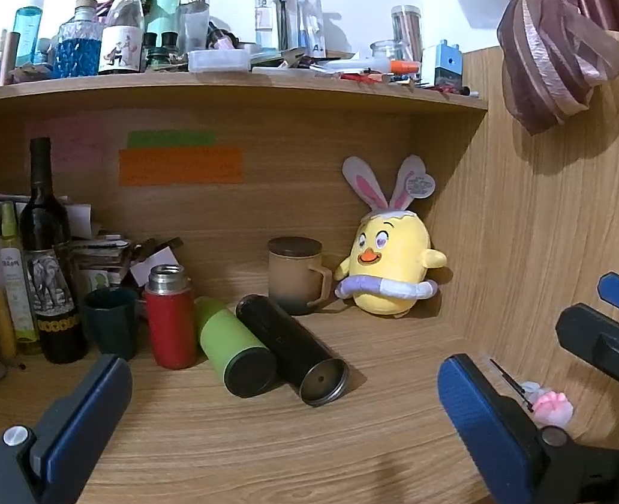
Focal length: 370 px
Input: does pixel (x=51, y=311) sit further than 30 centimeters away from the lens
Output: yes
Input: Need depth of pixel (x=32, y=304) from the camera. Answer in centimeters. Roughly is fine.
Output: about 39 centimeters
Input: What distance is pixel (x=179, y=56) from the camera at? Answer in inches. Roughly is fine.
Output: about 15 inches
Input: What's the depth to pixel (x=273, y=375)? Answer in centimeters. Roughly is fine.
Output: about 41 centimeters
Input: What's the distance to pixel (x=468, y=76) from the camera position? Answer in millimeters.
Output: about 496 millimeters
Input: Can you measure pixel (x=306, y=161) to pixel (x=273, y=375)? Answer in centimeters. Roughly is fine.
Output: about 38 centimeters
